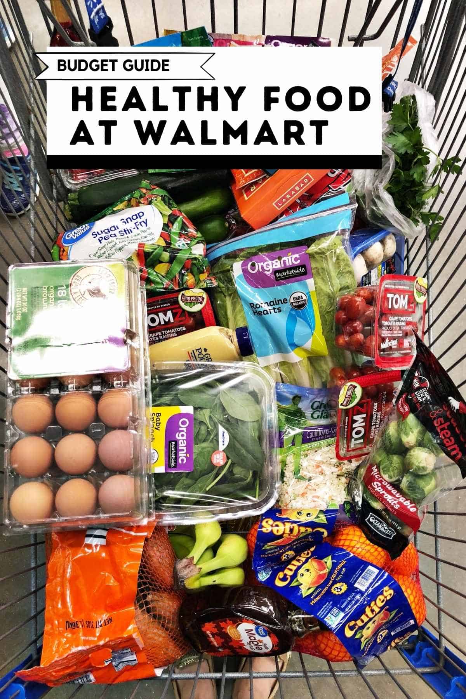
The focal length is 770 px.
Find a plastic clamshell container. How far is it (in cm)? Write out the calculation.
Position in the image: (214, 440)
Opposite edges: (207, 519), (218, 363)
Size in the image = √((218 − 207)² + (519 − 363)²) = 156 px
Physical size ≈ 18.9 cm
Distance from the camera = focal length × physical size ÷ size in the image = 770 × 18.9 ÷ 156 = 93.3 cm
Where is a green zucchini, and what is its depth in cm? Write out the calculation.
Position in the image: (161, 179)
Opposite edges: (68, 197), (228, 176)
Size in the image = √((228 − 68)² + (197 − 176)²) = 161 px
Physical size ≈ 21.9 cm
Distance from the camera = focal length × physical size ÷ size in the image = 770 × 21.9 ÷ 161 = 104.7 cm
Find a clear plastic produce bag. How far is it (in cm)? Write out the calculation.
Position in the image: (382, 177)
Opposite edges: (378, 226), (420, 87)
Size in the image = √((420 − 378)² + (226 − 87)²) = 145 px
Physical size ≈ 19.4 cm
Distance from the camera = focal length × physical size ÷ size in the image = 770 × 19.4 ÷ 145 = 103.0 cm
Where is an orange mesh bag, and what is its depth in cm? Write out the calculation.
Position in the image: (108, 607)
Opposite edges: (82, 683), (136, 526)
Size in the image = √((136 − 82)² + (683 − 526)²) = 166 px
Physical size ≈ 18.9 cm
Distance from the camera = focal length × physical size ÷ size in the image = 770 × 18.9 ÷ 166 = 87.7 cm
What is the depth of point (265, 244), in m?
0.990
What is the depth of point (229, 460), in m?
0.921
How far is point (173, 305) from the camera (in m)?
0.991
